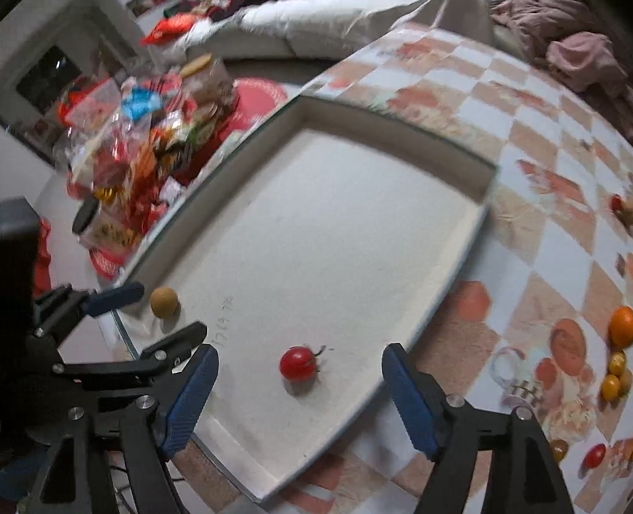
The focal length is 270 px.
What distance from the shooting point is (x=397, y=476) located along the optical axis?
4.93 inches

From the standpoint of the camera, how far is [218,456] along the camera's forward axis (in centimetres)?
13.3

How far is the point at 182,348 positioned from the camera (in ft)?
0.45

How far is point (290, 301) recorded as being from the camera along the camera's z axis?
0.617 feet

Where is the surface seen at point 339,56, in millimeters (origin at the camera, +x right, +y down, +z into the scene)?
(131, -981, 1018)

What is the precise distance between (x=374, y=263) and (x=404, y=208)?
0.05 metres

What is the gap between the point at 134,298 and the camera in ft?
0.59

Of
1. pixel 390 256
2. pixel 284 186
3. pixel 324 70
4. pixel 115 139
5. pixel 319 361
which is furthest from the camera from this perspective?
pixel 324 70

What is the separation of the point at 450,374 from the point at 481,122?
0.26 m

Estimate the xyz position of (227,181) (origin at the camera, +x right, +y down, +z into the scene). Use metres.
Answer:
(-0.085, -0.075, 0.239)

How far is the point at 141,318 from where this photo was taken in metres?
0.21

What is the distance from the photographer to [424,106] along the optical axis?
0.25 metres

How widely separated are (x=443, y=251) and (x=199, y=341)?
18.5cm

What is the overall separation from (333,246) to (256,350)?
0.10 m

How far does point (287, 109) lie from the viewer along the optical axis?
0.806 ft

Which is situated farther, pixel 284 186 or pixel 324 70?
pixel 324 70

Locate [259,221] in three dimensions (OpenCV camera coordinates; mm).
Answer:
(-48, -31, 224)

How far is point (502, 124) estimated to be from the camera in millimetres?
220

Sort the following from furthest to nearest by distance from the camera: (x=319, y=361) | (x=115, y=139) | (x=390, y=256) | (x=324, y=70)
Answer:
(x=324, y=70) → (x=115, y=139) → (x=390, y=256) → (x=319, y=361)

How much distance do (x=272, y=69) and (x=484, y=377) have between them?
1.83m

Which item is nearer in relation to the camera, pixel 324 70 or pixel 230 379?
pixel 230 379

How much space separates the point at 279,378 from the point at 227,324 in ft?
0.19

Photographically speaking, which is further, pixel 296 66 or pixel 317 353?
pixel 296 66
